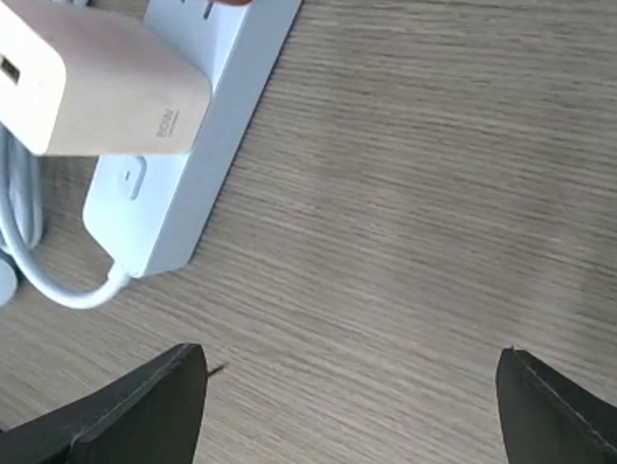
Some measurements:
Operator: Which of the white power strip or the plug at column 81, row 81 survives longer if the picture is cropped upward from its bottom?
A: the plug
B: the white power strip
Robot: A
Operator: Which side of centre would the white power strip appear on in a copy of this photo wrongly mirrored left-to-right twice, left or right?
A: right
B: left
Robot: B
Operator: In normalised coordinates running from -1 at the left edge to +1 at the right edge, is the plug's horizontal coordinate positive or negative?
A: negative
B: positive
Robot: A
